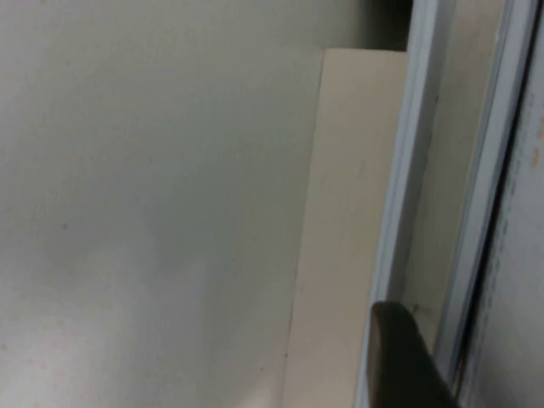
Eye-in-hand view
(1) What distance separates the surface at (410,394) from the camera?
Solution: Somewhere near 0.077 m.
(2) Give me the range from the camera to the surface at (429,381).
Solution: Its depth is about 0.080 m.
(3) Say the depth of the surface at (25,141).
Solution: Depth: 0.091 m.
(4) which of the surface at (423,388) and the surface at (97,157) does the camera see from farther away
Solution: The surface at (97,157) sits farther back.
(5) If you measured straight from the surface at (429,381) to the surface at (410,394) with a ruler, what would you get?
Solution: Best guess: 0.005 m.
